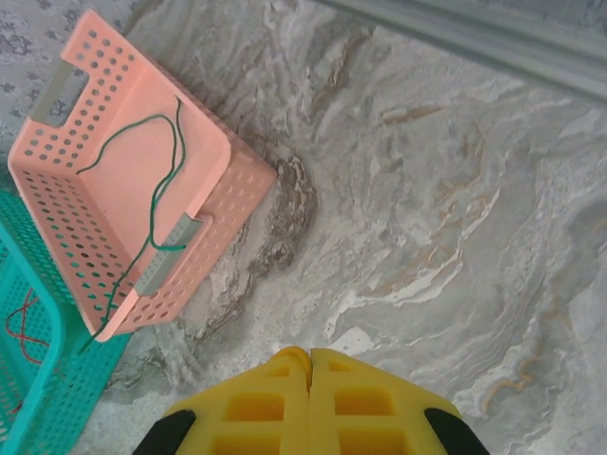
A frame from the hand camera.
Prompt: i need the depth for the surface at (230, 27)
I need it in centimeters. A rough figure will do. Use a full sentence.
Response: The distance from the camera to the surface at (230, 27) is 40 centimeters.

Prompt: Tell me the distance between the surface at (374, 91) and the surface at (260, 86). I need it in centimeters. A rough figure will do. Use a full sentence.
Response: A straight line from the surface at (374, 91) to the surface at (260, 86) would be 12 centimeters long.

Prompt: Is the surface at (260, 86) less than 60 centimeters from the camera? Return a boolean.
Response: True

